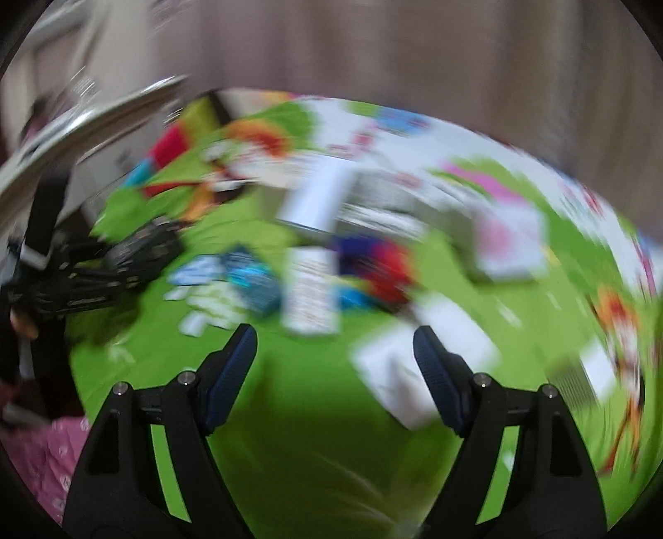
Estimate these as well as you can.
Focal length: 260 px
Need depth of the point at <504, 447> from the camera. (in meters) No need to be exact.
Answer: 0.10 m
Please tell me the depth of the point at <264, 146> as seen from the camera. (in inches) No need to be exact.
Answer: 15 in
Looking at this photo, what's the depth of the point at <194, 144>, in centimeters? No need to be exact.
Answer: 31 cm
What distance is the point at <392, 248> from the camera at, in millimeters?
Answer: 168 mm
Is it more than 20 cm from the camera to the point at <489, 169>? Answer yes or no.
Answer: yes
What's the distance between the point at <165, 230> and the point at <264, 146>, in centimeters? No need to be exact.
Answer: 23 cm
